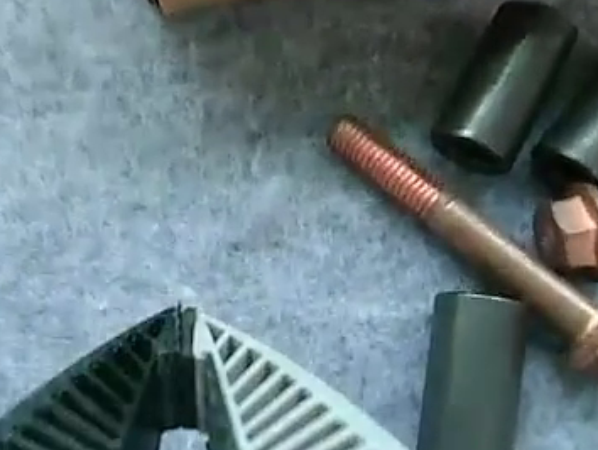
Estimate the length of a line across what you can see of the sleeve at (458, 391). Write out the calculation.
Physical span ≈ 1.8 cm
Edges: (425, 388), (519, 399)
Apparent span = √((519 − 425)² + (399 − 388)²) = 95 px
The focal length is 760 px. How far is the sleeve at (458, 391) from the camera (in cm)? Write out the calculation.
Depth = focal length × physical span / apparent span = 760 × 1.8 / 95 = 14.4 cm
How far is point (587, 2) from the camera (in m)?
0.179
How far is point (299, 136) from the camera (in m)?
0.184
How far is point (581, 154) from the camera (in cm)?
15.6
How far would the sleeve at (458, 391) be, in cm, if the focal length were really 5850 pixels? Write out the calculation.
Depth = focal length × physical span / apparent span = 5850 × 1.8 / 95 = 110.8 cm
